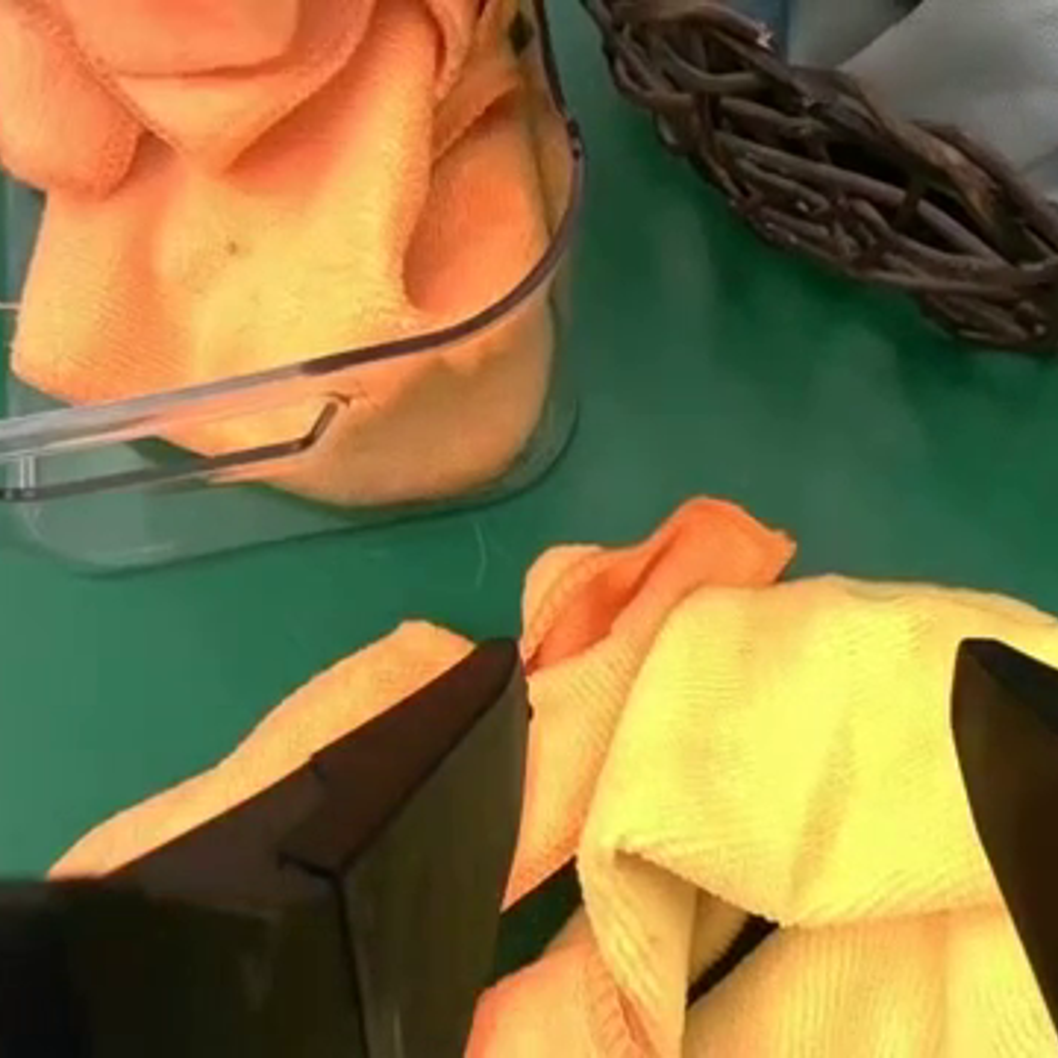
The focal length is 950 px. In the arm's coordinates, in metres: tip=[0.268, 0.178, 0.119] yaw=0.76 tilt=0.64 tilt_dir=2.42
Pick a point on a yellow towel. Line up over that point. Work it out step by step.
Yellow towel: pixel (812, 733)
Going straight down, the gripper lands at: (741, 733)
Error right in the picture ≈ 0.014 m
Error up in the picture ≈ 0.000 m
Picture right, in the arm's axes = (cos(yaw), sin(yaw)) = (cos(0.76), sin(0.76)) = (0.725, 0.689)
Picture up, in the arm's axes = (-sin(yaw), cos(yaw)) = (-0.689, 0.725)
Move = error right × picture right + error up × picture up = 0.014 × (0.725, 0.689) + 0.000 × (-0.689, 0.725) = (0.010, 0.010) m
New position = tip + move = (0.268, 0.178) + (0.010, 0.010) = (0.278, 0.188) m
Length of the move = √(0.010² + 0.010²) = 0.014 m
Lined up before the move (within 0.02 m)? 0.014 < 0.02, so yes
